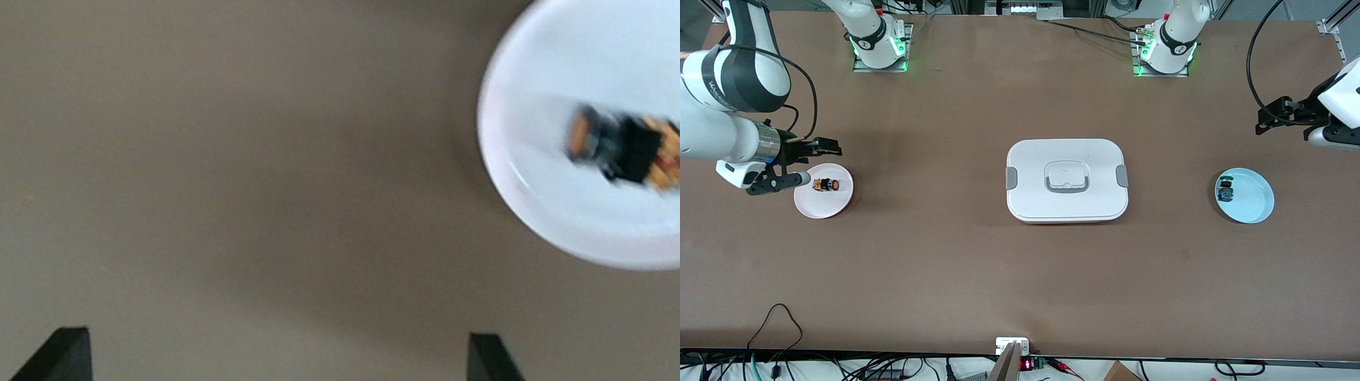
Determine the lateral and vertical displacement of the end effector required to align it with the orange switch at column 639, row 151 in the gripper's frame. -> Right: 18.2 centimetres; up: 1.8 centimetres
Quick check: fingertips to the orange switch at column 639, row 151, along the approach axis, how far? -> 18.6 centimetres
